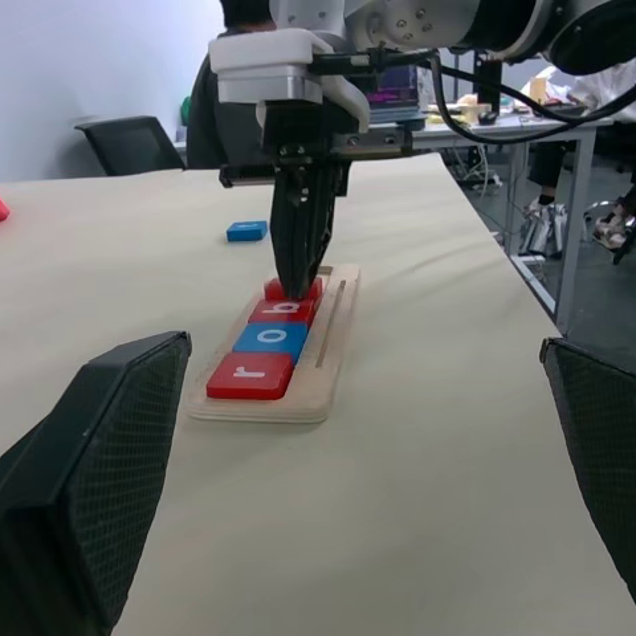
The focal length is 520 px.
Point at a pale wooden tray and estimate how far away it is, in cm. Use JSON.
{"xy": [308, 400], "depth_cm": 19.8}
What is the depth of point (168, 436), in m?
0.089
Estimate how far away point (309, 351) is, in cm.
22.8
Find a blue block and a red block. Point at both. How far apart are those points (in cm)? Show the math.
Blue block: pixel (260, 337), depth: about 23.1 cm
Red block: pixel (245, 376), depth: about 20.6 cm
Gap across the image: about 1.5 cm
Depth gap = 23.1 - 20.6 = 2.5 cm
Straight-line distance = sqrt(gap across the image^2 + depth gap^2) = sqrt(1.5^2 + 2.5^2) = 2.9 cm
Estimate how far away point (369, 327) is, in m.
0.257
